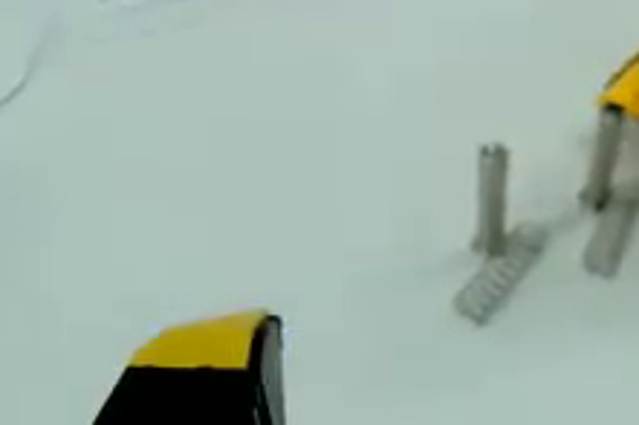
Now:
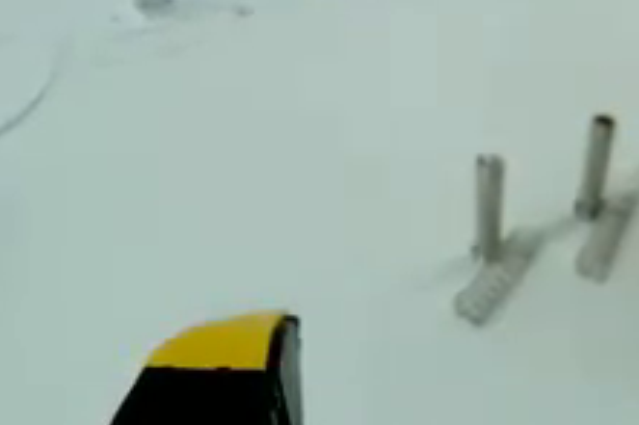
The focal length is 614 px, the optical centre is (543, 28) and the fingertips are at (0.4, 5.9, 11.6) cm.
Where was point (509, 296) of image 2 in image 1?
[512, 292]
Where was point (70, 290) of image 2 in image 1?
[56, 283]
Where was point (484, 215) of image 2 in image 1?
[487, 207]
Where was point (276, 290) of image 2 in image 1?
[265, 287]
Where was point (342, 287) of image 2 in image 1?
[335, 283]
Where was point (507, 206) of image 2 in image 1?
[511, 198]
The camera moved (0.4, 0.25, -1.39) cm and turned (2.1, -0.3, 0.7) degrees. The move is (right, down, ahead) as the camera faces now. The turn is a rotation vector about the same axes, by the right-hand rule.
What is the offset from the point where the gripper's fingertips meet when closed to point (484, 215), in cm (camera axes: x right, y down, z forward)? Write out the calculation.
Same point in image 1: (487, 207)
Lens distortion: small
Without the rotation = (487, 207) rotated by (-2.1, 0.3, -0.7) degrees = (492, 232)
Disparity in y = 232 - 215 = 17 px
Pixels from centre = 232 - 28 = 204 px
Depth = (focal length * move down - pixels from centre * move ahead) / disparity = (614 * 0.25 - 204 * (-1.39)) / 17 = (153.5 - (-283.56)) / 17 = 437.06 / 17 = 25.7 cm
Right of the camera: about -2.6 cm
Down from the camera: about 8.1 cm
From the fingertips = (right, down, depth) - fingertips = (-2.6, 8.1, 25.7) - (0.4, 5.9, 11.6) = (-3.0, 2.2, 14.1) cm
Between the fingers? no
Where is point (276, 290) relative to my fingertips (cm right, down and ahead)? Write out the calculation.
Same point in image 1: (265, 287)
Lens distortion: too large to triangulate
Estimated depth: about 24.1 cm
Right of the camera: about -12.1 cm
Down from the camera: about 11.8 cm
From the fingertips = (right, down, depth) - fingertips = (-12.1, 11.8, 24.1) - (0.4, 5.9, 11.6) = (-12.5, 5.9, 12.5) cm
Between the fingers? no
